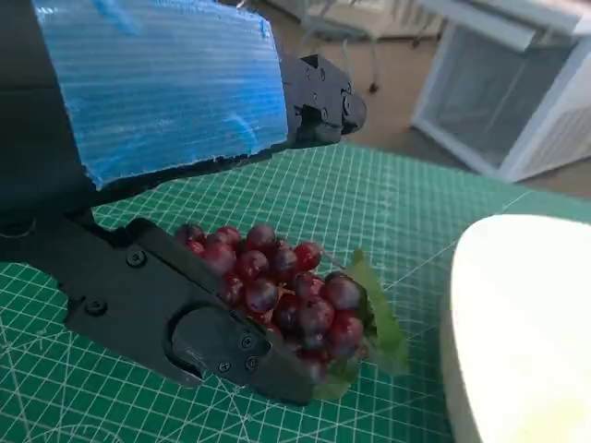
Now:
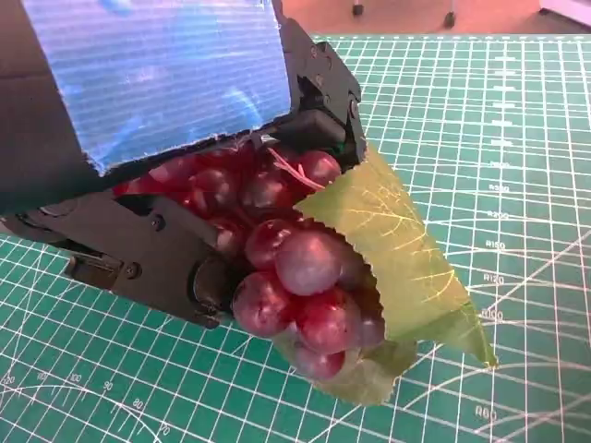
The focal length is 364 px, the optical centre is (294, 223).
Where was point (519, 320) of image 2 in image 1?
hidden
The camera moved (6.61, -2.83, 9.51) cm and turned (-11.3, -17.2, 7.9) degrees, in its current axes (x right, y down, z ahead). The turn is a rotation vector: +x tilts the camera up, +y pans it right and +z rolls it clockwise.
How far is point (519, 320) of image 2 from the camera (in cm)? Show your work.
Match in image 1: hidden, so can't triangulate
Depth: about 16.0 cm
